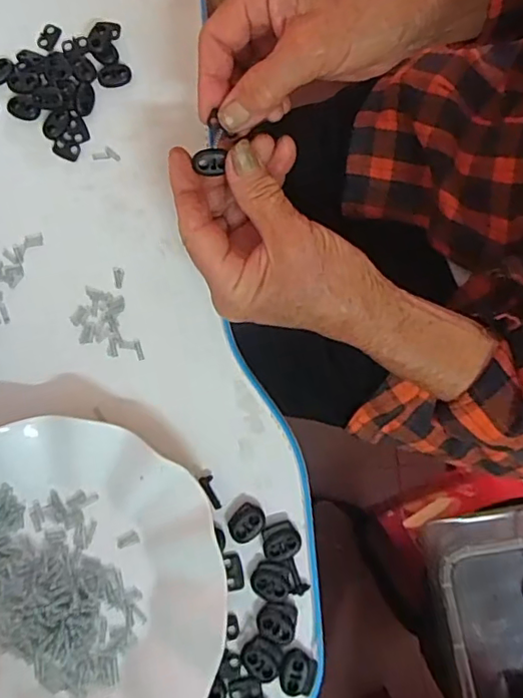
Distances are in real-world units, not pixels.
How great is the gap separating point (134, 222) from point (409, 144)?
232 millimetres

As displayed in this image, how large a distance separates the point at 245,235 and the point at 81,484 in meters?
0.17

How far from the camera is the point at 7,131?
336 mm

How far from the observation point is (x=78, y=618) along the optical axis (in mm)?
347

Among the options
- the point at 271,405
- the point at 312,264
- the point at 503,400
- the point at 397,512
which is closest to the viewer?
the point at 312,264

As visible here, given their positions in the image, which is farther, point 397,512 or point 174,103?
point 397,512

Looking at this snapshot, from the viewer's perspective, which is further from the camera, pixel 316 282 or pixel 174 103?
pixel 174 103

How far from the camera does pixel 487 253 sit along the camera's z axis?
38.2cm

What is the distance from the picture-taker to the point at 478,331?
1.077 ft

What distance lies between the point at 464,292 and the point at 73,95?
298 mm

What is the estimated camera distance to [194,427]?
0.35m

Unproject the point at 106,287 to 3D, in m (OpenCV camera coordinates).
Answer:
(-0.097, -0.042, 0.345)

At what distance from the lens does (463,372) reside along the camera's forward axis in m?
0.32

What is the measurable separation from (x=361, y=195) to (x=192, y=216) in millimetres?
201

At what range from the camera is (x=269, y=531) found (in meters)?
0.35

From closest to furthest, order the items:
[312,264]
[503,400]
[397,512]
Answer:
[312,264] < [503,400] < [397,512]

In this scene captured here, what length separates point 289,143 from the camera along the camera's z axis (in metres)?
0.29

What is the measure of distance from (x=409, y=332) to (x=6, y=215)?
254mm

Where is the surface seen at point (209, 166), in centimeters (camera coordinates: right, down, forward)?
(-2.8, -10.0, 28.7)

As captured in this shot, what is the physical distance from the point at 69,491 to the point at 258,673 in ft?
0.46

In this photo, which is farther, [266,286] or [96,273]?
[96,273]

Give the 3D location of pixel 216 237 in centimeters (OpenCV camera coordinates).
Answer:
(-2.4, -6.0, 28.5)

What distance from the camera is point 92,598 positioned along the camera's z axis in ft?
1.15
